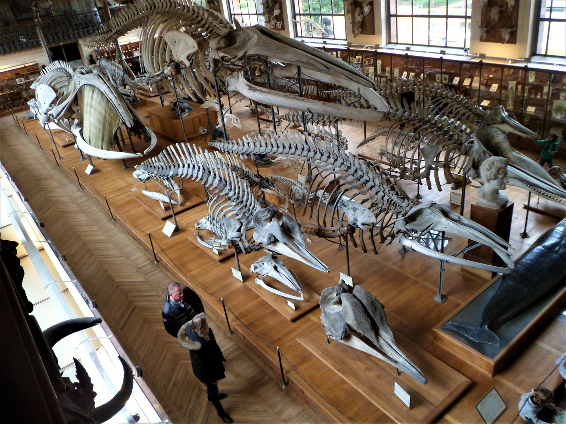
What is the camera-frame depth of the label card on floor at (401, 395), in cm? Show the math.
Opposite edges: (394, 381), (409, 407)
Actual size across the line of sight ≈ 26.7 cm
Size in pixels = √((409 - 394)² + (407 - 381)²) = 30 px
Focal length ≈ 450 px
Depth = focal length × actual size / size in pixels = 450 × 26.7 / 30 = 400.5 cm
